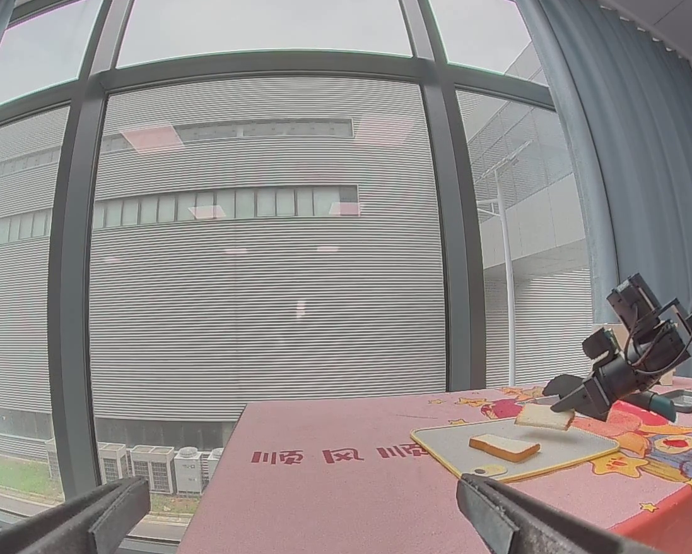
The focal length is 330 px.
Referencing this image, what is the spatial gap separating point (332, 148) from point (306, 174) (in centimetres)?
15.4

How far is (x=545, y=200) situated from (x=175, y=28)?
1.853m

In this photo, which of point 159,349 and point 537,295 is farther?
point 537,295

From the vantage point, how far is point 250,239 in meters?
1.178

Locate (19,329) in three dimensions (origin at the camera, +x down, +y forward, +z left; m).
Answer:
(0.171, 0.905, 1.277)

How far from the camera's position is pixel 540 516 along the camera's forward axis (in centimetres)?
6.4

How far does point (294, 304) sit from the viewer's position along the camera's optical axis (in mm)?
1177

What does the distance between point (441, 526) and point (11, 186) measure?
5.861 feet

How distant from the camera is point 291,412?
0.602 meters

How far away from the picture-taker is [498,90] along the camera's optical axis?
138.9cm

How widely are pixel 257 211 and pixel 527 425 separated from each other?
106.6cm

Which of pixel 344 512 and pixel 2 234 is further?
pixel 2 234

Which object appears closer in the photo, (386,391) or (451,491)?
(451,491)

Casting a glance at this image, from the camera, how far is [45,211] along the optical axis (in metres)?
0.986

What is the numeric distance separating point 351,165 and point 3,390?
67.70 inches

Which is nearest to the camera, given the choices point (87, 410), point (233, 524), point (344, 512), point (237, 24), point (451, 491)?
point (233, 524)

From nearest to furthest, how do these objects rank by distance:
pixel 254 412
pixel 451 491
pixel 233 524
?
pixel 233 524, pixel 451 491, pixel 254 412

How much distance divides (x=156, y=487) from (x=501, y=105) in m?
2.205

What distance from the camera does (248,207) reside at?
119.2 cm

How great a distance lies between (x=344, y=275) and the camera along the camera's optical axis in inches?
48.23

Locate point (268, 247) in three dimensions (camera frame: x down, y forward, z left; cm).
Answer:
(-11.1, 118.6, 27.9)

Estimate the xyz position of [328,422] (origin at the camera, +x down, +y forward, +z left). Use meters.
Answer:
(0.255, 0.548, 0.026)

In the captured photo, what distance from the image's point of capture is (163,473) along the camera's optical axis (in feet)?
3.249
